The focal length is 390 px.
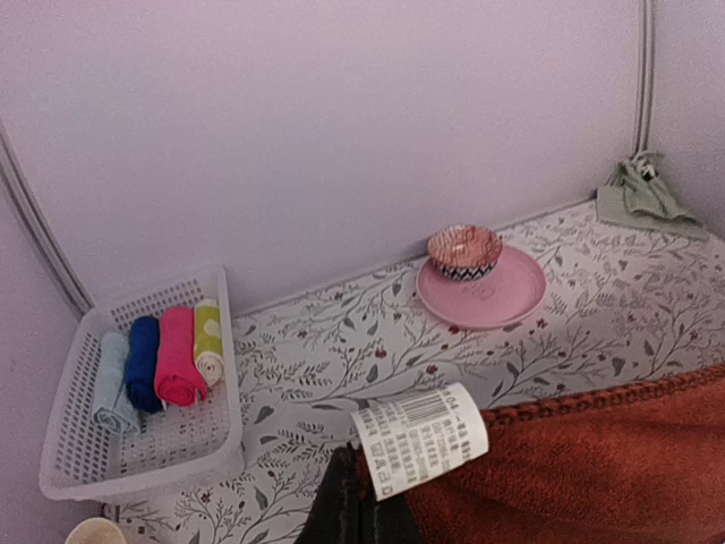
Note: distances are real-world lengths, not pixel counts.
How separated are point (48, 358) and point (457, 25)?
76.8 cm

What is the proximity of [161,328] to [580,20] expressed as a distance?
0.884m

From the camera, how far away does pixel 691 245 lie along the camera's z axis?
547 mm

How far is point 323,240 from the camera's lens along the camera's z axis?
2.046 ft

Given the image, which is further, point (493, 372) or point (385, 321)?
point (385, 321)

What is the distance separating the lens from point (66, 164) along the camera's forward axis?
0.426 metres

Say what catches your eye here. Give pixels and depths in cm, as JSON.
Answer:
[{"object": "white basket", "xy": [69, 453], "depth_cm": 33.8}, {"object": "white barcode label", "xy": [418, 436], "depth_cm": 7.1}]

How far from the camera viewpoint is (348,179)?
58.0cm

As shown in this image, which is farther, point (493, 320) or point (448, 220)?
point (448, 220)

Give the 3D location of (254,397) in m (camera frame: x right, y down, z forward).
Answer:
(-0.139, 0.173, 0.481)

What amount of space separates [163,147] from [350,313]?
36.5cm

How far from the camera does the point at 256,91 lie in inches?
18.45

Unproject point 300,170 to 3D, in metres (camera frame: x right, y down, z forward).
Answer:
(-0.085, -0.140, 0.550)

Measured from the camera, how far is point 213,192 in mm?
524

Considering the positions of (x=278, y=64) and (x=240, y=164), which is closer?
(x=278, y=64)

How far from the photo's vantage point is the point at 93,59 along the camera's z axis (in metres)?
0.369

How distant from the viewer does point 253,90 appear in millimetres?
466

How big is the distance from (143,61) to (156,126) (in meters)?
0.091
